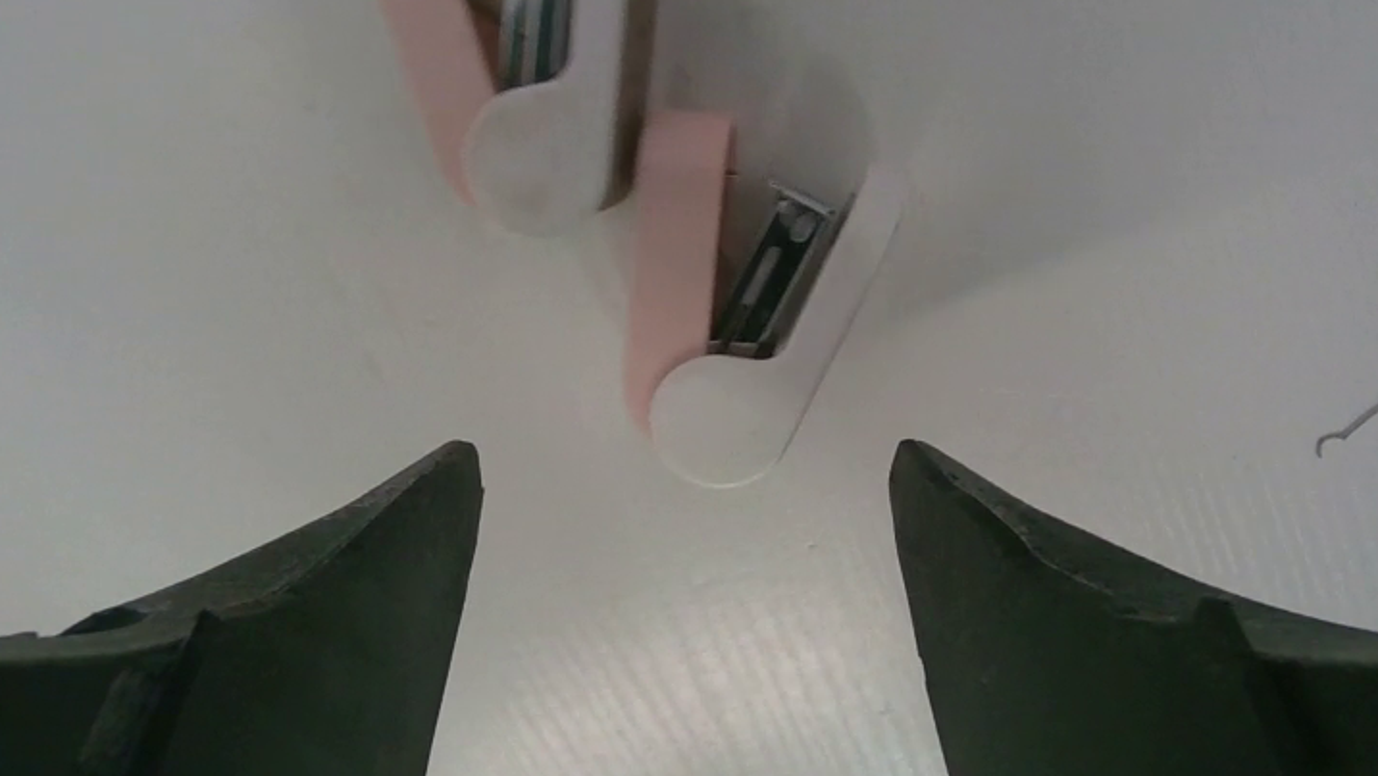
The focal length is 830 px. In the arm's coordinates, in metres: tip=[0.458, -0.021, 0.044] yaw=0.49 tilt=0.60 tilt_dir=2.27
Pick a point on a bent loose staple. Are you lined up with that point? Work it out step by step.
Bent loose staple: pixel (1367, 418)
Spot straight below the gripper: (688, 442)
Error right in the picture ≈ 0.135 m
Error up in the picture ≈ 0.002 m
Picture right, in the arm's axes = (cos(yaw), sin(yaw)) = (cos(0.49), sin(0.49)) = (0.882, 0.471)
Picture up, in the arm's axes = (-sin(yaw), cos(yaw)) = (-0.471, 0.882)
Move = error right · picture right + error up · picture up = 0.135 · (0.882, 0.471) + 0.002 · (-0.471, 0.882) = (0.118, 0.065) m
Target = tip + move = (0.458, -0.021) + (0.118, 0.065) = (0.576, 0.044) m
Length of the move = √(0.118² + 0.065²) = 0.135 m
Lined up (within 0.02 m)? 0.135 ≥ 0.02, so no
